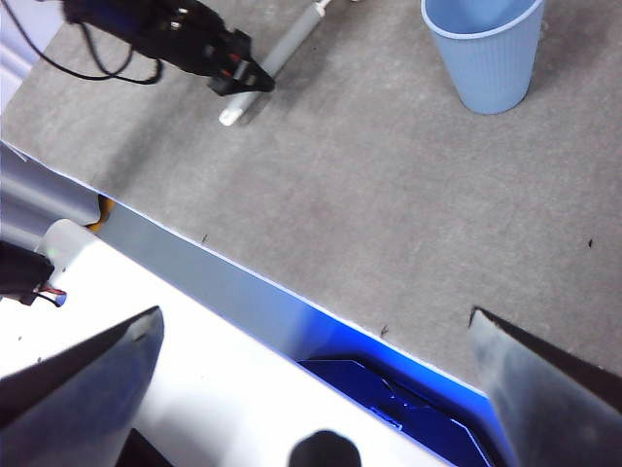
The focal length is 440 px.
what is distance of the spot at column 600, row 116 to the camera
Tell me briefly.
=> The spot at column 600, row 116 appears at a camera distance of 338mm.
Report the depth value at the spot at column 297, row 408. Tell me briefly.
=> In this image, the depth of the spot at column 297, row 408 is roughly 352mm.
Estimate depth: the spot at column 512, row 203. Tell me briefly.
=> Along the camera's viewing axis, the spot at column 512, row 203 is 343mm out.
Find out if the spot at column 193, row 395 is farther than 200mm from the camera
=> yes
